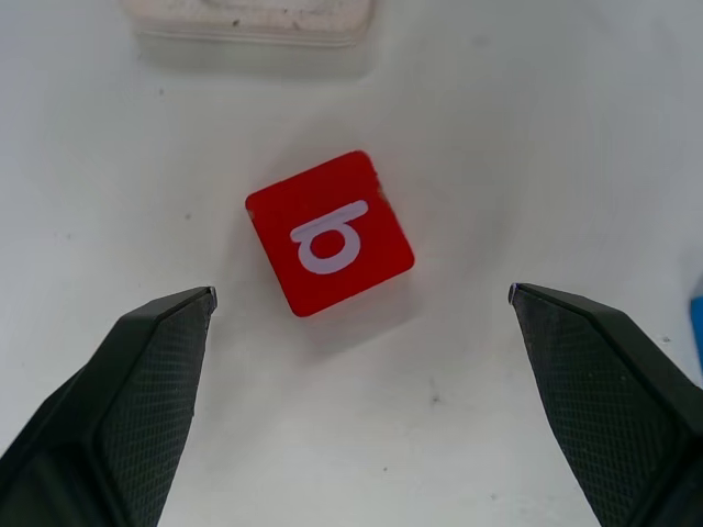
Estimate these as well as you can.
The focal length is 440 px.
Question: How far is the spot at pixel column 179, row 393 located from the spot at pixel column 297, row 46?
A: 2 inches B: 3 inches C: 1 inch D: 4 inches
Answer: D

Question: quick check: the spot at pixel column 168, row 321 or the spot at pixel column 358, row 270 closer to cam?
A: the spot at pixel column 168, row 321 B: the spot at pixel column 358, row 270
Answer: A

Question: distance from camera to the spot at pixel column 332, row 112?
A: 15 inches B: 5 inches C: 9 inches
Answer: B

